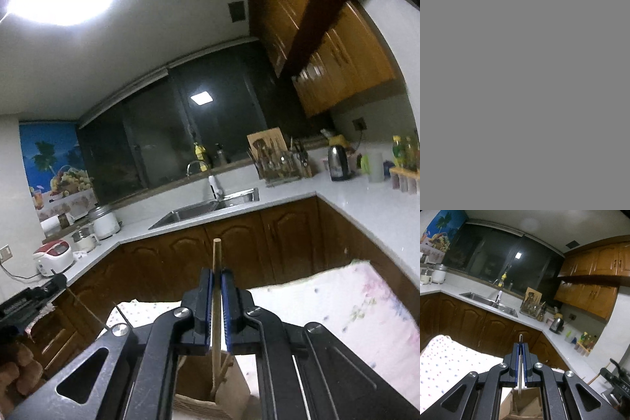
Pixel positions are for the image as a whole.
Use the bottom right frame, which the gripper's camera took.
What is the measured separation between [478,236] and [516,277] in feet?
3.961

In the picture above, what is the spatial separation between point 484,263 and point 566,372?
1969mm

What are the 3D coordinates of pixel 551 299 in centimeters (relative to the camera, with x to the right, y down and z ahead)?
(50.4, -29.7, 188.4)

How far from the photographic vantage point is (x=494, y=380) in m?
0.058

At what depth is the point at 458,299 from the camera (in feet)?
2.998

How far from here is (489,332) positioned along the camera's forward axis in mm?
1060

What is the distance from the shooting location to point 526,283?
1766mm

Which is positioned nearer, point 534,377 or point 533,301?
point 534,377

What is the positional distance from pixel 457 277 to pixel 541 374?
192.9cm

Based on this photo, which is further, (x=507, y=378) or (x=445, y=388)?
(x=445, y=388)

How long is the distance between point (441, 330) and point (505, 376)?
1288 mm

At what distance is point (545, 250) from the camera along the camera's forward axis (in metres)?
1.678

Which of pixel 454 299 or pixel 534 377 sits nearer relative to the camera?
pixel 534 377

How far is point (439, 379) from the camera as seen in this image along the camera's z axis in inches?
6.87

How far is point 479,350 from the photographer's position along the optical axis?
1.079 meters

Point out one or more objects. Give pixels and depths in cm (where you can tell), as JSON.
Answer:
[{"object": "kettle", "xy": [556, 324], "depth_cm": 143.1}, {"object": "utensil rack", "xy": [532, 307], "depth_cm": 163.7}, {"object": "dotted white cloth", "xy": [438, 368]}, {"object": "steel sink", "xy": [490, 303]}, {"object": "brown cardboard box", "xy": [527, 401]}, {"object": "thin metal utensil handle", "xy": [520, 365]}]

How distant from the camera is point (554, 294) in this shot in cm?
188.0

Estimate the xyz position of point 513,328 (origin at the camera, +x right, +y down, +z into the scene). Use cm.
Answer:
(-12.8, 14.4, 109.6)
